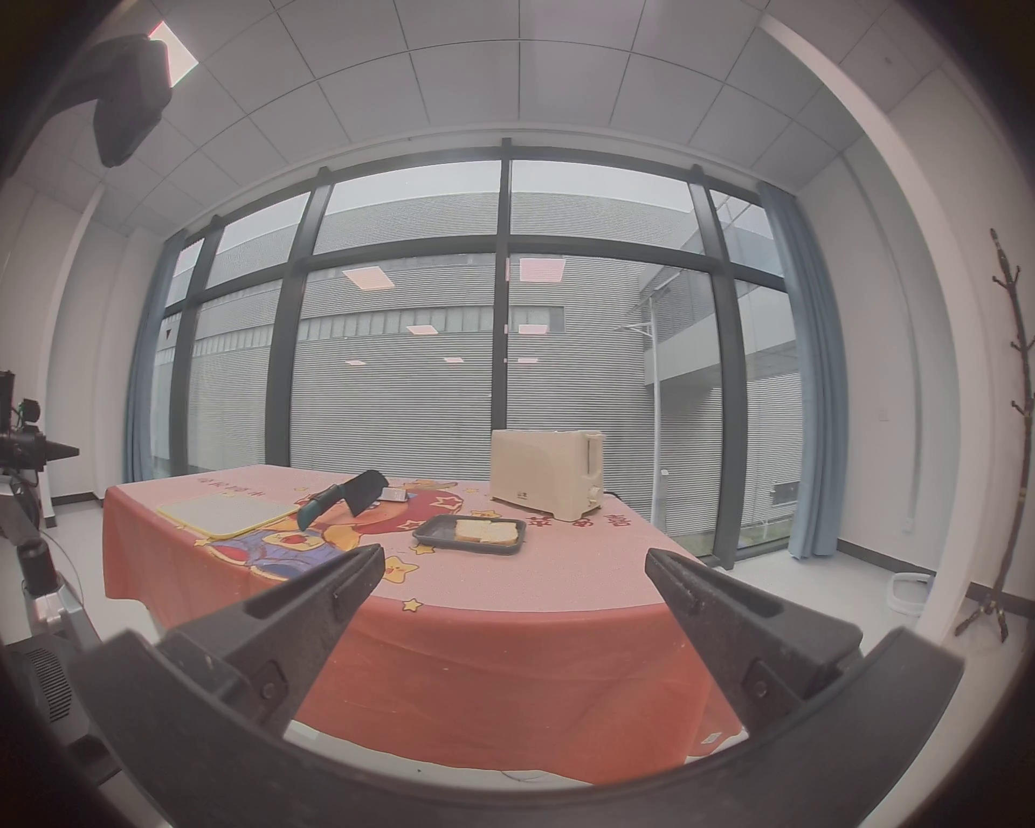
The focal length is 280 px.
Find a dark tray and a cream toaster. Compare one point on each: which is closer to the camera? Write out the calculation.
Dark tray: pixel (436, 530), depth ≈ 41.9 cm
Cream toaster: pixel (551, 473), depth ≈ 50.9 cm
Comparison: 41.9 < 50.9
Answer: dark tray
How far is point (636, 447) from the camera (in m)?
1.489
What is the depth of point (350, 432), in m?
1.565
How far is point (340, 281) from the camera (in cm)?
158.6
